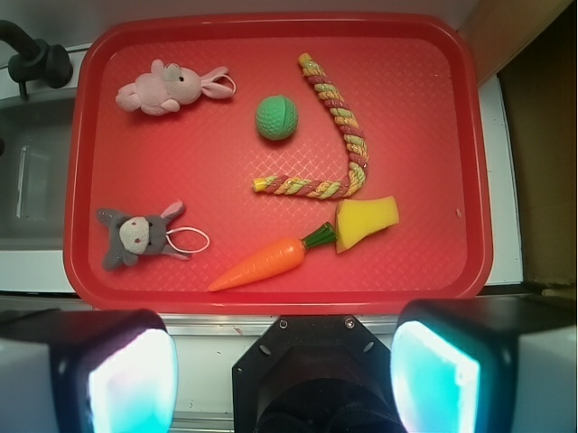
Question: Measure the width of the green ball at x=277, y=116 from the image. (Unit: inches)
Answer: roughly 1.6in

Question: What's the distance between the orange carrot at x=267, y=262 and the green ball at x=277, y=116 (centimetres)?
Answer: roughly 13.7cm

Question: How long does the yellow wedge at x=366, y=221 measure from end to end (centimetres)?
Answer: roughly 6.0cm

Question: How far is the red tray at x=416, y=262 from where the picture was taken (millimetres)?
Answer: roughly 291mm

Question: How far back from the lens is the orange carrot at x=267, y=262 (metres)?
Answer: roughly 0.280m

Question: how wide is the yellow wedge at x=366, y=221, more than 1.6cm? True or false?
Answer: true

